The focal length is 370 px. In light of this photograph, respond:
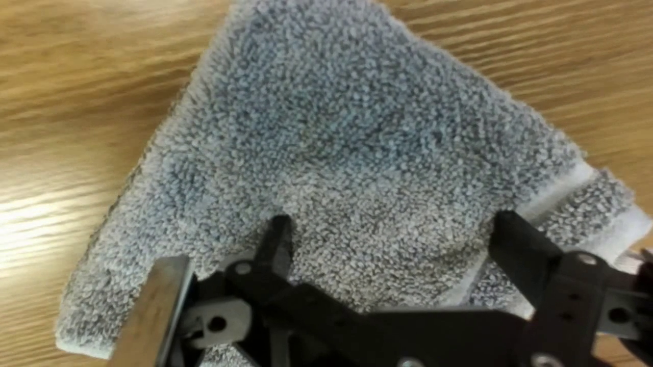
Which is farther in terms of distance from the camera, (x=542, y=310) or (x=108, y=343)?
(x=108, y=343)

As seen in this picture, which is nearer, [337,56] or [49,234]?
[337,56]

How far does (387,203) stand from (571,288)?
0.259 ft

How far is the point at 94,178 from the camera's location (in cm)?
17.6

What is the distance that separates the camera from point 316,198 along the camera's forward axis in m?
0.16

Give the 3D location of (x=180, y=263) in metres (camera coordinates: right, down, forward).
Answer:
(-0.044, 0.023, 0.111)

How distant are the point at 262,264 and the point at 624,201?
0.491 ft

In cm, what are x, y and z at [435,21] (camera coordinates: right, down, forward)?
(4.4, -6.7, 15.3)

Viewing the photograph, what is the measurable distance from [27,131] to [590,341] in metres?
0.22

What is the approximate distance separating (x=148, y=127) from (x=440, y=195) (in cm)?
13.3

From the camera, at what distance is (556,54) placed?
0.16 meters

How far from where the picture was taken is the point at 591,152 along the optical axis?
0.571 feet

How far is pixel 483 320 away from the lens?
0.302 ft

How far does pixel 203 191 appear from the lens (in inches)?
6.31

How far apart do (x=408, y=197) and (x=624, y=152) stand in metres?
0.11

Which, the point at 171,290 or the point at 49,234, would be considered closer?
the point at 171,290

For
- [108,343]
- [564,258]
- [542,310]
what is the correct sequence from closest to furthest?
[542,310]
[564,258]
[108,343]

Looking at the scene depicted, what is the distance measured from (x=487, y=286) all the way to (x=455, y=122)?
3.02 inches

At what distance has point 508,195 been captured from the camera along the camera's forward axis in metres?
0.16

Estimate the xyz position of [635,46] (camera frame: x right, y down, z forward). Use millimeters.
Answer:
(129, -58, 157)

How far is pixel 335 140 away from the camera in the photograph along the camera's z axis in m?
0.16

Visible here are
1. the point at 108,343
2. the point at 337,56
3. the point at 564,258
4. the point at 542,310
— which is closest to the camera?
the point at 542,310

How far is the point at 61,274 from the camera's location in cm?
19.5
